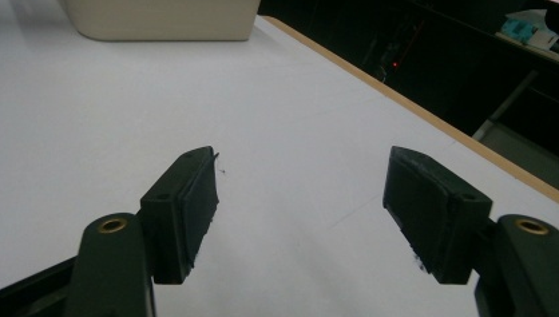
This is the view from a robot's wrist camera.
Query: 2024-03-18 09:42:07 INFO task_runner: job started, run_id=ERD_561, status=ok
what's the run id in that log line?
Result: ERD_561
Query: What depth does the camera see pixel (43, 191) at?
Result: 7.0 inches
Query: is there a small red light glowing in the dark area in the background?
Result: yes, there's a small red light back there.
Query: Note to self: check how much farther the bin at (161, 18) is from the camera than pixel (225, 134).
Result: 3.7 inches
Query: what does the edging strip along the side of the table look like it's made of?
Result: it looks like it's made of wood.
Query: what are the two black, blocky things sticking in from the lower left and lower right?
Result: they're the fingers of the gripper.
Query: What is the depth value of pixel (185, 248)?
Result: 2.9 inches
